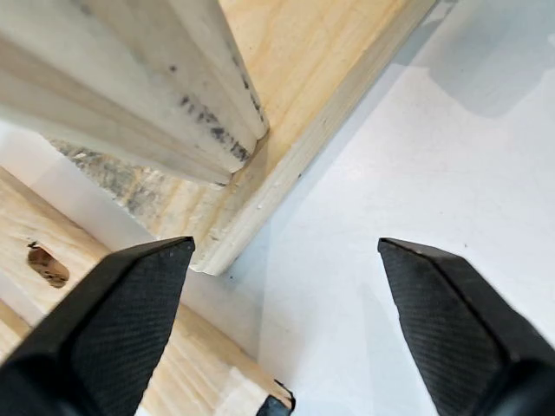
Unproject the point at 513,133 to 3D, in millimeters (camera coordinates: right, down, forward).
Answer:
(105, -42, 119)

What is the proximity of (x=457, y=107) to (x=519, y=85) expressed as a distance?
0.029 metres

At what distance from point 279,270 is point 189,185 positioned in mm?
58

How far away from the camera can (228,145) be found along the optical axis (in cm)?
9.6

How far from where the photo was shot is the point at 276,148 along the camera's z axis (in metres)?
0.114

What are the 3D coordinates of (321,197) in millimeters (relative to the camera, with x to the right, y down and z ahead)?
(19, -15, 130)

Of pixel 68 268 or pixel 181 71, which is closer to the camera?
pixel 181 71

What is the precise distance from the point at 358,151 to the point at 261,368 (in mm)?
113

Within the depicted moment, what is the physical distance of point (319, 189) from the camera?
0.131 metres

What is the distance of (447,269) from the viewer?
0.213 feet

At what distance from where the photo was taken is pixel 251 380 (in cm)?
10.7

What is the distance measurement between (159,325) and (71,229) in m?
0.102

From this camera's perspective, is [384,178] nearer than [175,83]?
No

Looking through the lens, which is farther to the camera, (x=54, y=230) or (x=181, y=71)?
(x=54, y=230)

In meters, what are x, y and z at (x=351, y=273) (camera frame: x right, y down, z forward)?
(0.032, 0.022, 0.121)

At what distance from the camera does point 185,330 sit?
0.117 meters

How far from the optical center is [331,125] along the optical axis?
5.04 inches

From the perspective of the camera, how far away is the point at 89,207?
15.5 centimetres

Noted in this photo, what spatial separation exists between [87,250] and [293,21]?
147 millimetres

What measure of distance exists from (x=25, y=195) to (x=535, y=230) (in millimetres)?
255

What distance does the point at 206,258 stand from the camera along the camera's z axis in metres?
0.114
